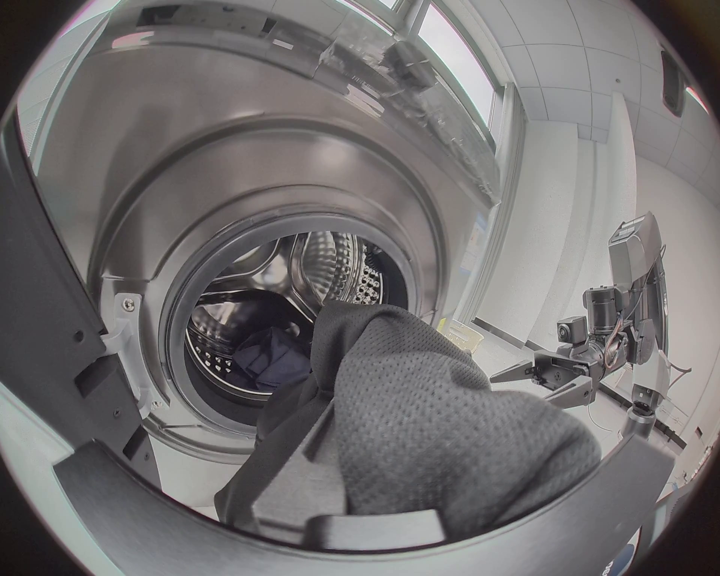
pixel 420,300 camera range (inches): 12
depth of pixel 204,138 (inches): 3
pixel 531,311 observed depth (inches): 67
